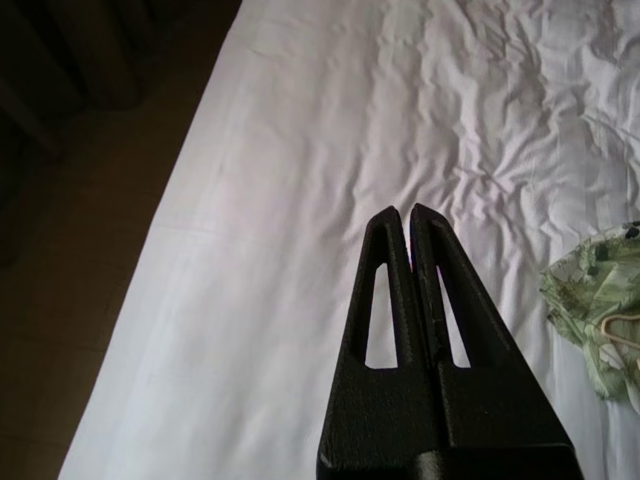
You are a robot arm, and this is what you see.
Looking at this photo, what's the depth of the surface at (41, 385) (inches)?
43.3
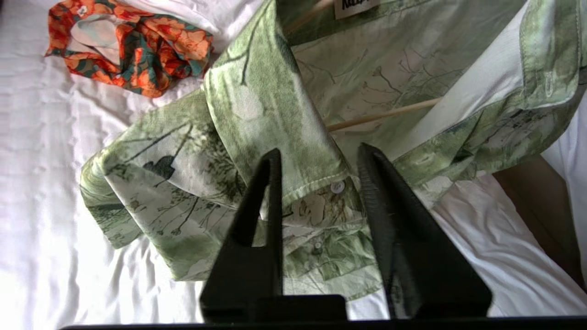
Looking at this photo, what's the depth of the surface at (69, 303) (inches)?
20.1
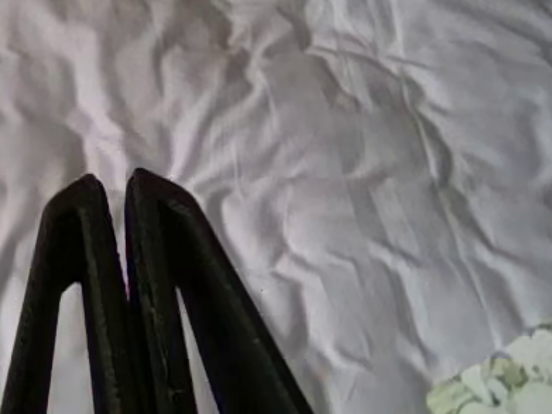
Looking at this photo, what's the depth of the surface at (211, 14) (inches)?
28.4
